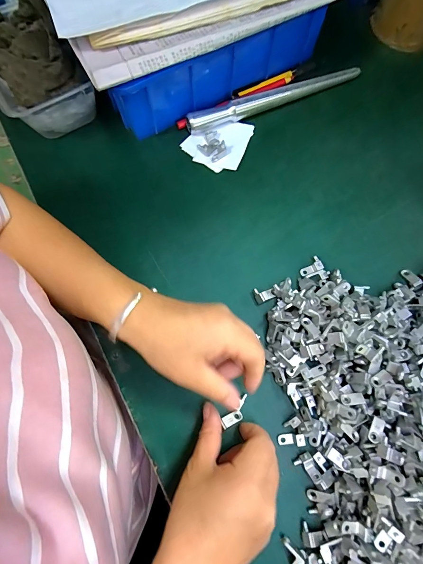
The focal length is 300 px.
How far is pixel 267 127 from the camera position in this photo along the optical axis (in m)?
0.39

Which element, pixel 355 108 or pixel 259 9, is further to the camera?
pixel 355 108

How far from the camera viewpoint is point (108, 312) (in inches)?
9.33

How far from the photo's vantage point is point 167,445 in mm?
281

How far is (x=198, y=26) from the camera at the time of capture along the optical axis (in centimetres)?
29.9

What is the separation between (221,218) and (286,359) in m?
0.17

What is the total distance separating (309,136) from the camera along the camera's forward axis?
38.5 centimetres

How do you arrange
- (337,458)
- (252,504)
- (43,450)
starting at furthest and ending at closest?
(337,458) > (252,504) > (43,450)

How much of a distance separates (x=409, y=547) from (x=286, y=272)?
9.51 inches

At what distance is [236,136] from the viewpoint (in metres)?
0.38

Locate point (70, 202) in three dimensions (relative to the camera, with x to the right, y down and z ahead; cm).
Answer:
(-17.7, -10.0, 37.8)

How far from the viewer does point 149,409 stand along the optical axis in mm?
291

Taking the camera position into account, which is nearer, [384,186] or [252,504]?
[252,504]

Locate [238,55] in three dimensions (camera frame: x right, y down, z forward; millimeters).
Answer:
(30, -252, 335)

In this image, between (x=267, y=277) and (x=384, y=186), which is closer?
(x=267, y=277)

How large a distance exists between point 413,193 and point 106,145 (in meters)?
0.39

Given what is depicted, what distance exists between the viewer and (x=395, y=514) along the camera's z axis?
9.18 inches

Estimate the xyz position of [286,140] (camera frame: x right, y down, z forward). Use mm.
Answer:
(95, -179, 380)

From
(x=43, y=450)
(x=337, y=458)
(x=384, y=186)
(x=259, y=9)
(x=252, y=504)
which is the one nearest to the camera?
(x=43, y=450)

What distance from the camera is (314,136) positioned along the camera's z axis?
38.5 cm

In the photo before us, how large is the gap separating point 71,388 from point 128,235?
19.8 cm

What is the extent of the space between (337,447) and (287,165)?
31.0cm

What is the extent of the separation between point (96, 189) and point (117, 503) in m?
0.33
